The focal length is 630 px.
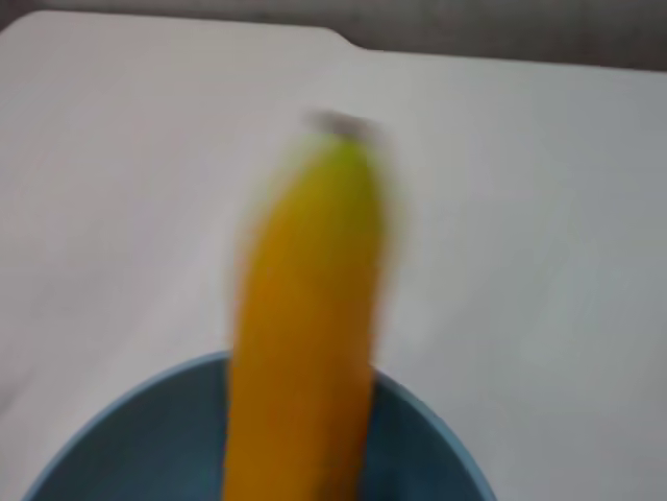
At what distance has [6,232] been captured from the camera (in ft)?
1.514

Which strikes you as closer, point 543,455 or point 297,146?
point 543,455

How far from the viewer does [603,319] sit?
29.8 centimetres

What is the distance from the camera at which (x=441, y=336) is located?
0.313 meters

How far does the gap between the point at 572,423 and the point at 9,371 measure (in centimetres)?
30.7

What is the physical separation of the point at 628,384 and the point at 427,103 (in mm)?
238

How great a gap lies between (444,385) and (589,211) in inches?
5.08

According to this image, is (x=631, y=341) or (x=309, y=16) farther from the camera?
(x=309, y=16)

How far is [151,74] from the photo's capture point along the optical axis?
56.5 cm

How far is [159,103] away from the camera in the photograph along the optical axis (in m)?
0.529

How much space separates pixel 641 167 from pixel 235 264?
0.239m

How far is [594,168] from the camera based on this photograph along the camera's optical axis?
1.187 feet

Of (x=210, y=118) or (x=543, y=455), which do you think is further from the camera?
(x=210, y=118)

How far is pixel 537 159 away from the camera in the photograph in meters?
0.378

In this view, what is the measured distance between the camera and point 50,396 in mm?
350

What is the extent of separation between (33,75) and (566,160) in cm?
51.3

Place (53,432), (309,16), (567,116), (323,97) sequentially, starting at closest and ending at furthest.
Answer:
(53,432) → (567,116) → (323,97) → (309,16)

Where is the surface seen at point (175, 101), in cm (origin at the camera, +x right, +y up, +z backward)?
(-13.6, 12.4, -52.5)

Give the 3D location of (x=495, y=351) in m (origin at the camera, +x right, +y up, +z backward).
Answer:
(0.074, -0.047, -0.301)

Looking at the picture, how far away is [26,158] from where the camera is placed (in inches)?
20.62

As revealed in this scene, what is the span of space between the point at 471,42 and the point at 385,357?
0.915 ft

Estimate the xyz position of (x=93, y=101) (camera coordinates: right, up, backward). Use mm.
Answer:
(-217, 132, -558)

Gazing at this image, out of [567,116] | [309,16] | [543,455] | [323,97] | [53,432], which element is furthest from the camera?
[309,16]
